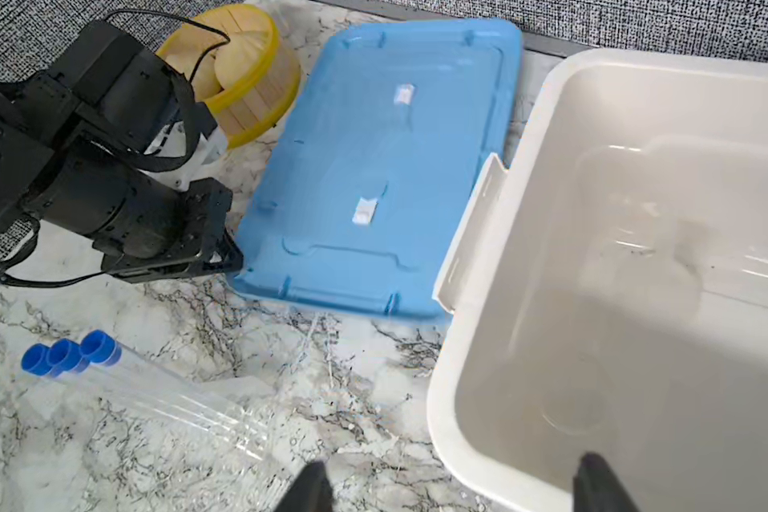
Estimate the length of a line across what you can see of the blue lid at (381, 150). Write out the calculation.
True span ≈ 32.4 cm
Opposite edges: (330, 309), (424, 22)
Span in pixels = √((424 - 330)² + (309 - 22)²) = 302 px
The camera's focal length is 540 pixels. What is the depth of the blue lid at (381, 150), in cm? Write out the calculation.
Distance = focal length × true span / span in pixels = 540 × 32.4 / 302 = 57.9 cm
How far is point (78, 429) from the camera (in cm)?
47.2
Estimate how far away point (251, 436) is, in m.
0.429
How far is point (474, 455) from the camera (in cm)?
22.0
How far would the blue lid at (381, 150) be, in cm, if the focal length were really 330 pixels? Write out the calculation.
Distance = focal length × true span / span in pixels = 330 × 32.4 / 302 = 35.4 cm
